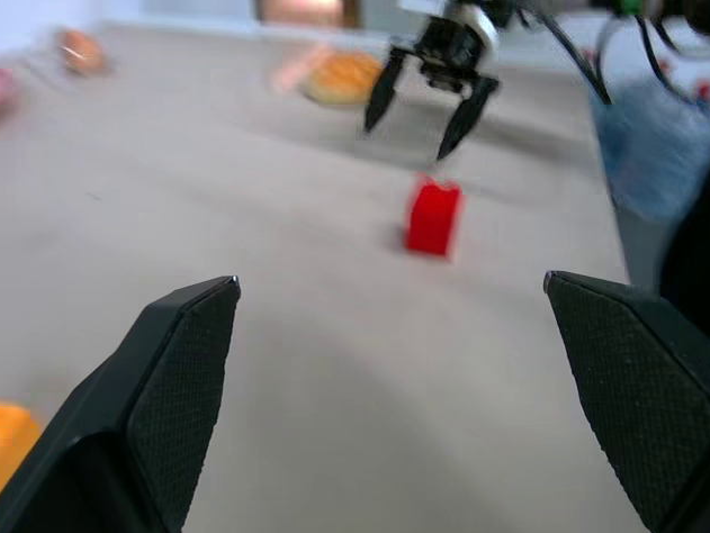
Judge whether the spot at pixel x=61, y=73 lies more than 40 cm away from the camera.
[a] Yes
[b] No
[a]
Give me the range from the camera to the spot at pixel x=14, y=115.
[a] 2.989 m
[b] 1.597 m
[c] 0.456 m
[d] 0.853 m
[c]
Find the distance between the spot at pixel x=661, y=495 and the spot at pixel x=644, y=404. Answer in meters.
0.013 m.
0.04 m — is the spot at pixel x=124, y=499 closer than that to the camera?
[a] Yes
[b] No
[b]
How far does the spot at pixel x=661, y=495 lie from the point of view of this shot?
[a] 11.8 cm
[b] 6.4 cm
[b]
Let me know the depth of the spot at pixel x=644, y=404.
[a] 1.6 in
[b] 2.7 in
[b]
